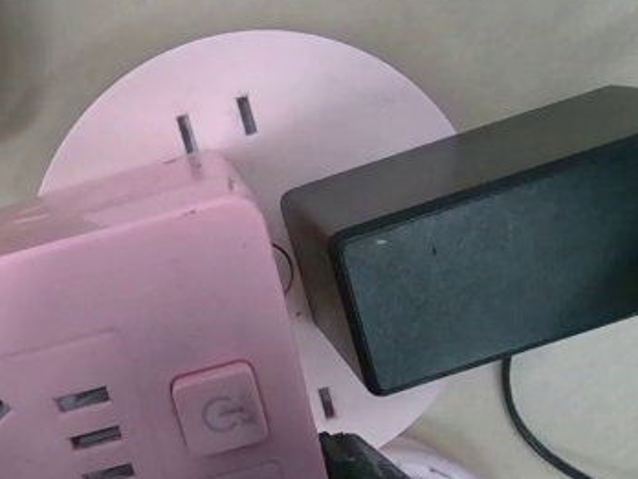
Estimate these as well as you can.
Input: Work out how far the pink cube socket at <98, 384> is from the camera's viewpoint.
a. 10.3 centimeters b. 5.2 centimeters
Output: a
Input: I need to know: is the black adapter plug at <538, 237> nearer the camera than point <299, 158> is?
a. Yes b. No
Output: a
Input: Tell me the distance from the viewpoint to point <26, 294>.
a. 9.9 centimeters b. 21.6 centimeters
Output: a
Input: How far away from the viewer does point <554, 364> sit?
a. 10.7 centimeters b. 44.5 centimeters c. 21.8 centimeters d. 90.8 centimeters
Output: c
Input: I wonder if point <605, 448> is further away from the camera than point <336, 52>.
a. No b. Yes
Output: b
